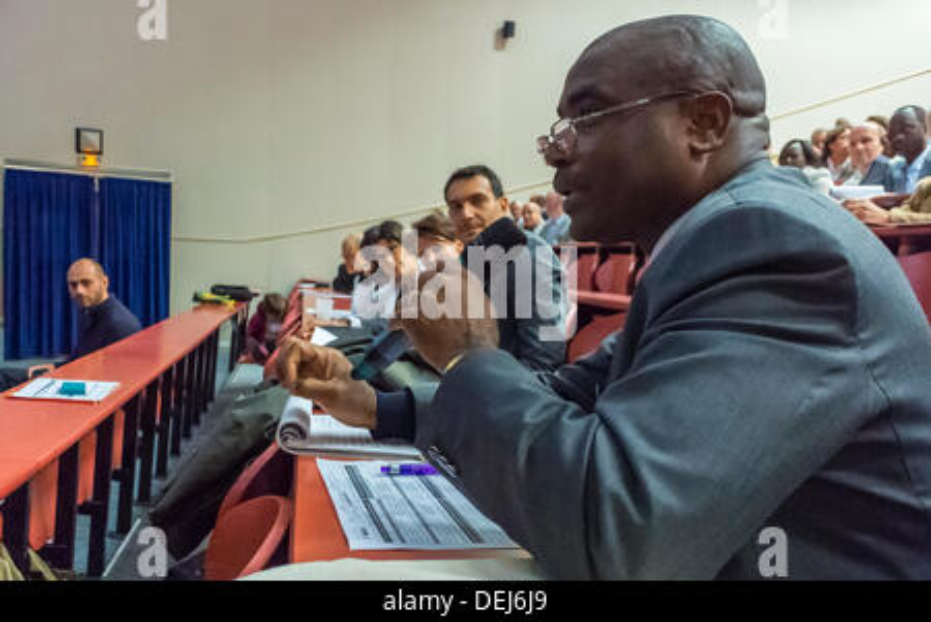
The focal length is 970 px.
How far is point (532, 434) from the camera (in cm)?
75.7
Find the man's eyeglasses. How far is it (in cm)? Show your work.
Position in the image: (569, 125)
Opposite edges: (536, 147), (702, 94)
Size in pixels = √((702 - 536)² + (147 - 94)²) = 174 px
Actual size ≈ 16.9 cm
Distance from the camera = focal length · actual size / size in pixels = 970 · 16.9 / 174 = 94.2 cm
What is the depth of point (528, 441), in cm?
75.5
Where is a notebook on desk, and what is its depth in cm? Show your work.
Position in the image: (332, 434)
Opposite edges: (280, 422), (418, 457)
Size in pixels = √((418 - 280)² + (457 - 422)²) = 142 px
Actual size ≈ 19.9 cm
Distance from the camera = focal length · actual size / size in pixels = 970 · 19.9 / 142 = 135.9 cm
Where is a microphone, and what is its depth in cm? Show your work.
Position in the image: (381, 354)
Opposite edges: (352, 379), (404, 333)
Size in pixels = √((404 - 352)² + (379 - 333)²) = 69 px
Actual size ≈ 8.1 cm
Distance from the camera = focal length · actual size / size in pixels = 970 · 8.1 / 69 = 113.9 cm
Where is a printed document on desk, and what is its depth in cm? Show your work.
Position in the image: (406, 511)
Opposite edges: (327, 488), (516, 546)
Size in pixels = √((516 - 327)² + (546 - 488)²) = 198 px
Actual size ≈ 22.3 cm
Distance from the camera = focal length · actual size / size in pixels = 970 · 22.3 / 198 = 109.2 cm
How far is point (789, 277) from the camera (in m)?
0.744
